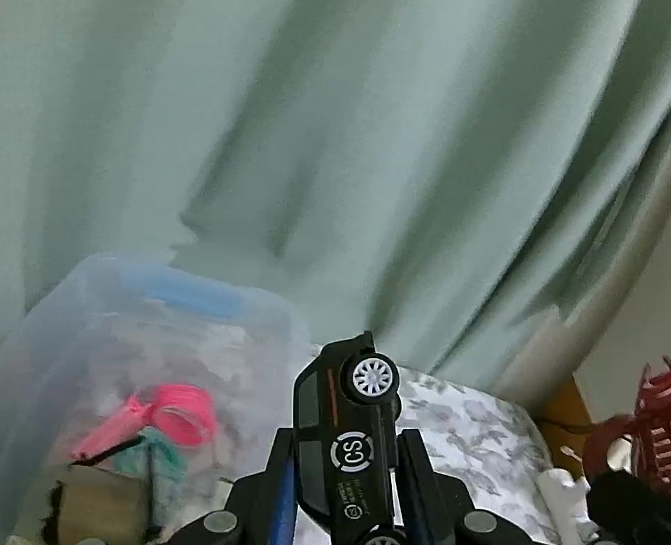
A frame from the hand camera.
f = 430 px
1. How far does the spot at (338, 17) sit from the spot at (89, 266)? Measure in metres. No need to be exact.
0.32
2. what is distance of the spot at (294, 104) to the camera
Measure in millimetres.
419
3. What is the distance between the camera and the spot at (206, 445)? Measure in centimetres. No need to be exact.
40
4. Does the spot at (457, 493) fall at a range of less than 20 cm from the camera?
Yes.
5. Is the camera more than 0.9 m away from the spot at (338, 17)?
No.
